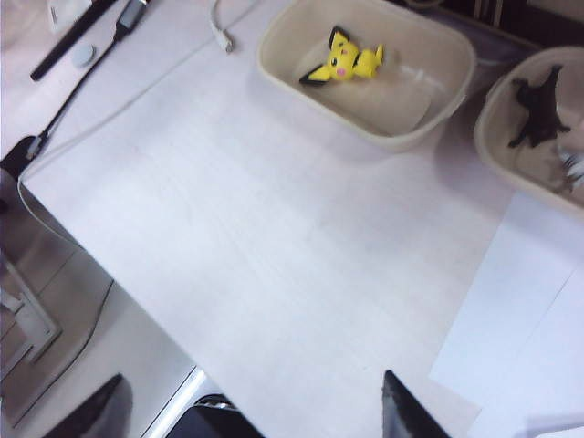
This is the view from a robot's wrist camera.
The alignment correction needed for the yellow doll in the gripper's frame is 4.8 cm right and 0.4 cm up.
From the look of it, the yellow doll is 37.6 cm from the camera.
